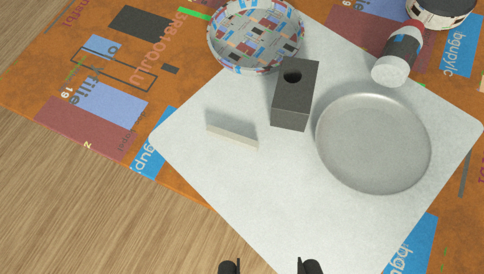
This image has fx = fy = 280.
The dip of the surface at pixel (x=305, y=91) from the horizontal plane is 0 deg.
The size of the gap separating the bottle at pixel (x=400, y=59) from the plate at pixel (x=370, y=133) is 0.8 inches.
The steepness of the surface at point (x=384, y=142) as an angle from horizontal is 0 deg.
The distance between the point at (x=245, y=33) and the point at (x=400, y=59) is 8.7 inches.
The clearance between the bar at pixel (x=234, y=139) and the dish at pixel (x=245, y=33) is 3.5 inches.
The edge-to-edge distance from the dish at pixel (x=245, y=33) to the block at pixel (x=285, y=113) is 0.3 inches.
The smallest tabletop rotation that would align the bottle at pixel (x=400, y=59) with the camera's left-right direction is 58 deg.
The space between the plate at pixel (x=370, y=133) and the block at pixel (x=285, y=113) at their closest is 0.5 inches.
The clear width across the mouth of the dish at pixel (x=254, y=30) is 5.3 inches.
